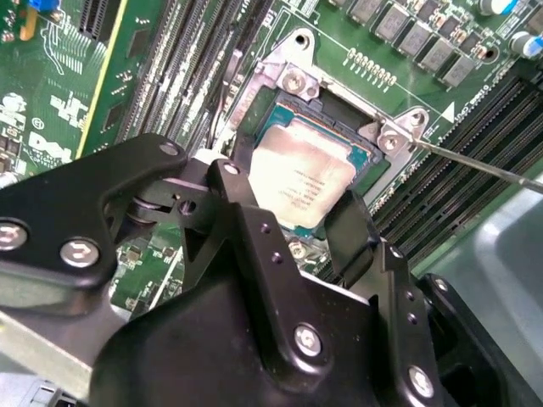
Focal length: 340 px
Prompt: From this vantage point, how far off is point x=228, y=192?
Response: 3.9 in

Prompt: Please verify whether the lens is less than 7 in from point x=445, y=58. Reply YES or NO.
Response: YES

Prompt: How far apart, point to point, are point x=445, y=58 and point x=161, y=209?
Response: 4.4 in

Prompt: From where this photo was taken, how far away is point x=154, y=13?
Response: 4.6 in

Prompt: Estimate how far from the lens point x=217, y=303 is.
Response: 2.8 in

